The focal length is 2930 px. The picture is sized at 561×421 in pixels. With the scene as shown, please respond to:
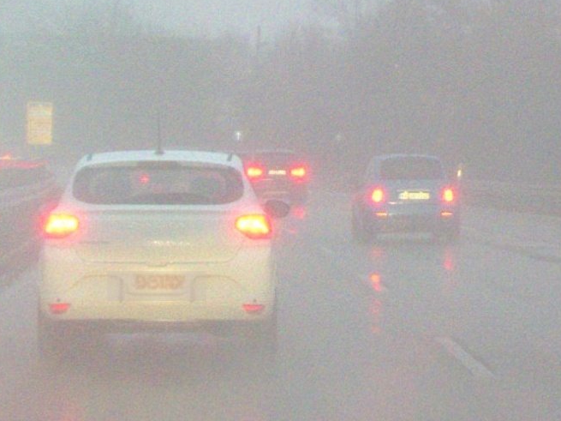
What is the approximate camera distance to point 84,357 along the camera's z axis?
1986 cm

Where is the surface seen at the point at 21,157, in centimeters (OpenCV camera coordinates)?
(-174, -36, 1975)

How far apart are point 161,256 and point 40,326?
93cm

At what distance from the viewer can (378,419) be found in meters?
19.6

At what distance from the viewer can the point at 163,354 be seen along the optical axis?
19.9m

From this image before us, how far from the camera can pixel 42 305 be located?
19.7 m

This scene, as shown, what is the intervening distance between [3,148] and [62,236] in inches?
27.6

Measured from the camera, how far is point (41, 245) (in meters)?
19.8

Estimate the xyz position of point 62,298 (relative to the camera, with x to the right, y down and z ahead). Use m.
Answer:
(-1.47, 0.59, 19.78)

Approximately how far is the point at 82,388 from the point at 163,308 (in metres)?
0.76

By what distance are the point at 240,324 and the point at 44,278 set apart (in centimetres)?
135

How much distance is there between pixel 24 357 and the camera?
19798mm

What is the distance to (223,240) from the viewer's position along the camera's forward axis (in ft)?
65.0

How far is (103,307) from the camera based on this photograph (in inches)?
778

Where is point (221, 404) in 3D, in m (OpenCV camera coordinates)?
(-0.40, 1.29, 19.72)

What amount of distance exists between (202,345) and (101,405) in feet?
2.59

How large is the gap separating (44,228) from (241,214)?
1.33 m

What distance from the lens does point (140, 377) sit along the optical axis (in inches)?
779
